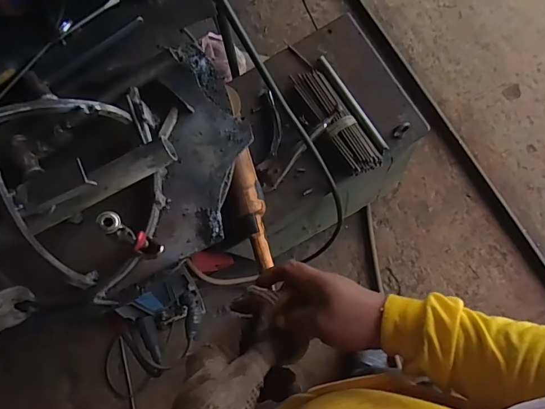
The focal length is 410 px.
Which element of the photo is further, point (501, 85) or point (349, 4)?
point (349, 4)

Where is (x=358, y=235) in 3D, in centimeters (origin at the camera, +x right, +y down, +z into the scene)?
(26.6, 9.7, 125.1)

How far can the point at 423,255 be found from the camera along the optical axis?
1224 mm

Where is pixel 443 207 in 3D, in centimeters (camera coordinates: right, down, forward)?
(53.3, 0.8, 123.6)

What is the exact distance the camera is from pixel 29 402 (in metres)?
1.305

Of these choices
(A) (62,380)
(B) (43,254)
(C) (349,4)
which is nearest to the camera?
(B) (43,254)

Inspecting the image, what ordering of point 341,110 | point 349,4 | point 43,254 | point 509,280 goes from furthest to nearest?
1. point 349,4
2. point 509,280
3. point 341,110
4. point 43,254

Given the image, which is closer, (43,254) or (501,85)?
(43,254)

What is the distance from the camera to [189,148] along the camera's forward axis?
51.2 centimetres

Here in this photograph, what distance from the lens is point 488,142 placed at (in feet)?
4.166

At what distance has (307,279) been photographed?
15.62 inches

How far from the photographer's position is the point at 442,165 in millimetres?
1274

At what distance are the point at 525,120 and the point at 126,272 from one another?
1.324m

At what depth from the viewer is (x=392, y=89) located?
2.697 ft

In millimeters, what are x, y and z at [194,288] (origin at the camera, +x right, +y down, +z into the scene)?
(-181, 196, 970)

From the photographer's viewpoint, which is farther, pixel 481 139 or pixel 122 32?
pixel 481 139

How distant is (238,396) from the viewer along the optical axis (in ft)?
1.167

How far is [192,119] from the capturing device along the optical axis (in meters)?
0.524

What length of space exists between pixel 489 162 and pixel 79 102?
1193 mm

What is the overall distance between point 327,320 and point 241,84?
657mm

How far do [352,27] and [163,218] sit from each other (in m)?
0.620

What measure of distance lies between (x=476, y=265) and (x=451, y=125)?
45.2 cm

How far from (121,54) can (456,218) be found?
3.380ft
